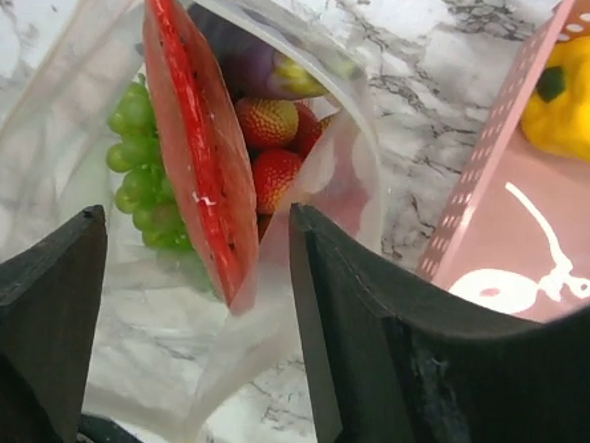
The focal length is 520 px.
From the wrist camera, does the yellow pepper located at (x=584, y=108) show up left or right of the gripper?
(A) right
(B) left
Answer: A
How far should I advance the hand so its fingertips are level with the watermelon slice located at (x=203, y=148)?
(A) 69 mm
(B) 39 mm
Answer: A
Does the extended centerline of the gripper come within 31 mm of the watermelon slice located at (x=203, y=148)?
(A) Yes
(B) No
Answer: B
